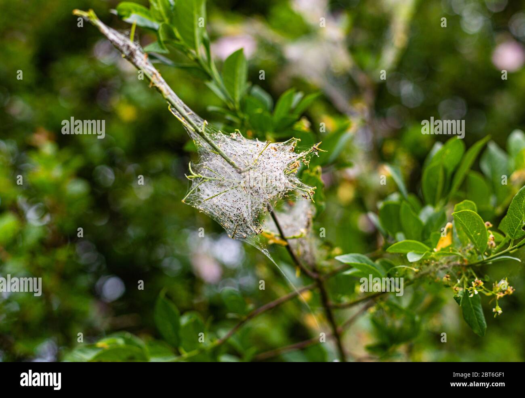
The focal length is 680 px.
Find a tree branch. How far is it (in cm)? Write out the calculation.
Location: (153, 77)
Edges: (78, 9), (238, 168)
Apparent span = sqrt((238 - 78)^2 + (168 - 9)^2) = 226 px
Physical span ≈ 15.6 cm
Distance = focal length * physical span / apparent span = 680 * 15.6 / 226 = 46.9 cm
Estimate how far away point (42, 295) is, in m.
0.74
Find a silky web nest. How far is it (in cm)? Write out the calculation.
Location: (242, 178)
Edges: (190, 163), (311, 199)
Apparent span = sqrt((311 - 190)^2 + (199 - 163)^2) = 126 px
Physical span ≈ 8.8 cm
Distance = focal length * physical span / apparent span = 680 * 8.8 / 126 = 47.5 cm
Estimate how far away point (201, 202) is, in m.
0.48
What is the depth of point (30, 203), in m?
0.79
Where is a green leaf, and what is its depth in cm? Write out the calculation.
Location: (467, 164)
Edges: (449, 194), (487, 135)
Apparent span = sqrt((487 - 449)^2 + (194 - 135)^2) = 70 px
Physical span ≈ 5.7 cm
Distance = focal length * physical span / apparent span = 680 * 5.7 / 70 = 55.4 cm
